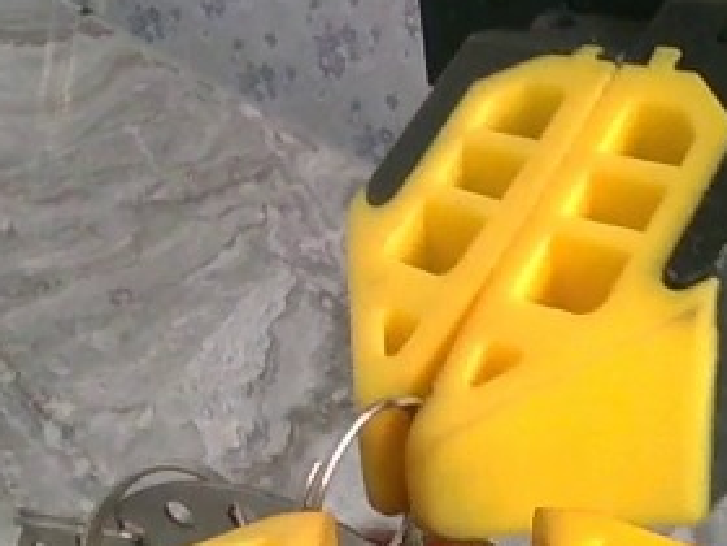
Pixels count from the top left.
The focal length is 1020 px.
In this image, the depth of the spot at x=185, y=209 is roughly 64.8 cm.
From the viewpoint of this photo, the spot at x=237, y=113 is 75.0 cm away.
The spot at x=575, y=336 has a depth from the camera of 11.3 cm.
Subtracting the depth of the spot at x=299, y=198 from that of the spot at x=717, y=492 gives -56.3 cm.
